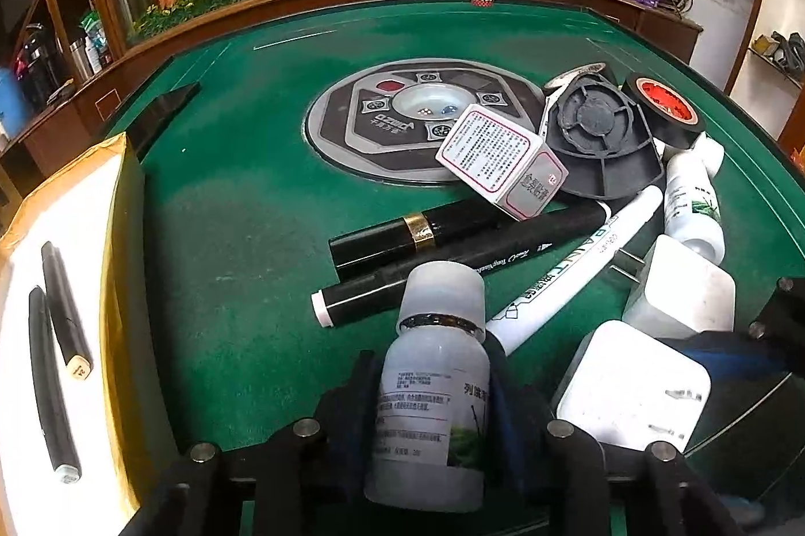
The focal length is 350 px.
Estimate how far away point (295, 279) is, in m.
0.152
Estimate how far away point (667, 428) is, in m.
0.083
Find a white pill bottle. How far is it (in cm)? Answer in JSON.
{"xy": [430, 390], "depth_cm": 8.9}
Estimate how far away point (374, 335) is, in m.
0.136
